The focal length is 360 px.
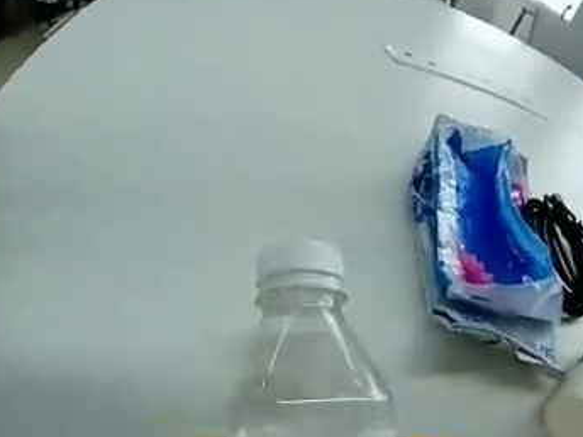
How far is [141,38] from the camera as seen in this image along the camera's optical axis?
1.154 ft

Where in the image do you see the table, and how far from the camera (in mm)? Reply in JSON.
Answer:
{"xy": [151, 153], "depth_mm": 230}

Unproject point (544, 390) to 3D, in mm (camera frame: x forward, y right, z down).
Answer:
(166, 163, 102)

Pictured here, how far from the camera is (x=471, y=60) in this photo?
1.711 feet

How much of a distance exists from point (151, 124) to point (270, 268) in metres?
0.194

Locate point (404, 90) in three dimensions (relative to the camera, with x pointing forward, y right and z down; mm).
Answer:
(358, 118, -143)

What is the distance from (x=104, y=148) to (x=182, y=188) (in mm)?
75

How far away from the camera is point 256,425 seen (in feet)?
0.271

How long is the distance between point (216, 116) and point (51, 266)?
0.530ft

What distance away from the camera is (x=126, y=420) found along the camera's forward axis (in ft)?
0.413

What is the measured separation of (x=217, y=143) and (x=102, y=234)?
102mm

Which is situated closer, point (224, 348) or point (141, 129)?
point (224, 348)

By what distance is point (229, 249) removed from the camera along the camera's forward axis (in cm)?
19.2

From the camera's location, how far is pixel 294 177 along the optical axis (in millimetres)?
236

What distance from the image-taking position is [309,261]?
10.7 centimetres

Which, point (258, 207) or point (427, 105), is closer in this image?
point (258, 207)

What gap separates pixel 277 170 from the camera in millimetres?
238

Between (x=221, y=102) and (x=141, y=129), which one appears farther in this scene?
(x=221, y=102)
